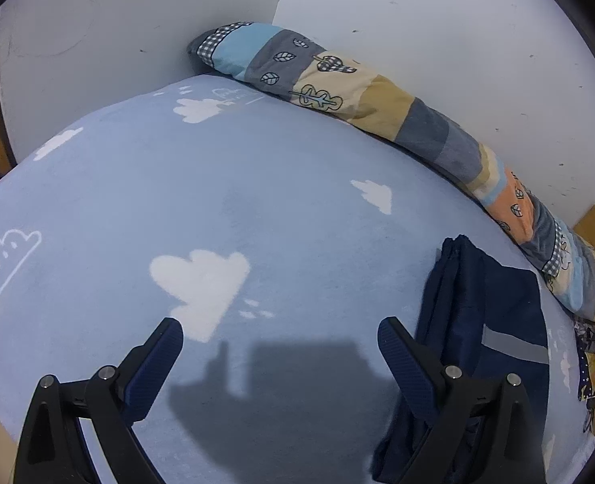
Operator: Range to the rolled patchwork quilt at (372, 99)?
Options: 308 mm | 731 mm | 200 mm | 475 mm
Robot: 475 mm
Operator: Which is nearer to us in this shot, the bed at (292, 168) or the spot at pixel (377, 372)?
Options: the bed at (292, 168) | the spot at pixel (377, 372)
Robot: the spot at pixel (377, 372)
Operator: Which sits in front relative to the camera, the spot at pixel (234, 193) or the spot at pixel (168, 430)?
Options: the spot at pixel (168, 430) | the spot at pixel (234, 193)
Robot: the spot at pixel (168, 430)
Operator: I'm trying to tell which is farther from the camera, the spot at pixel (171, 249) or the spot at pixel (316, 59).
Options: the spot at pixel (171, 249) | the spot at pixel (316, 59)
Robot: the spot at pixel (316, 59)
